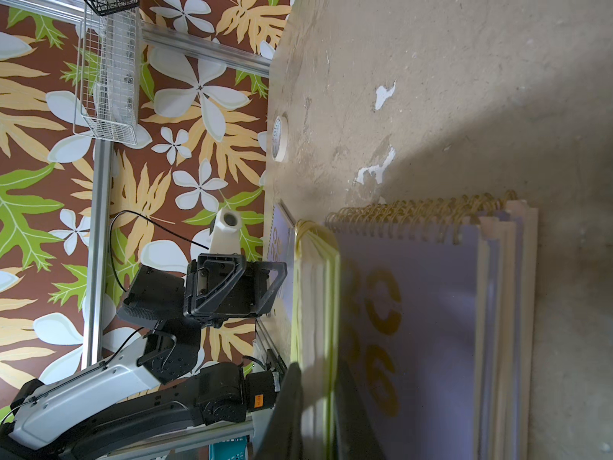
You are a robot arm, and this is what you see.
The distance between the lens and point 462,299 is 0.11 m.
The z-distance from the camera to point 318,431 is 0.08 m.
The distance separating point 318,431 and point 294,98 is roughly 0.53 m.
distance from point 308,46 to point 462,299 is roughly 0.48 m
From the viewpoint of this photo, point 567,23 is 0.11 m away.
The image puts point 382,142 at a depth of 0.24 m.
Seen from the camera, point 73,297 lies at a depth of 0.66 m.
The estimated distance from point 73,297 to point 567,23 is 0.92 m.
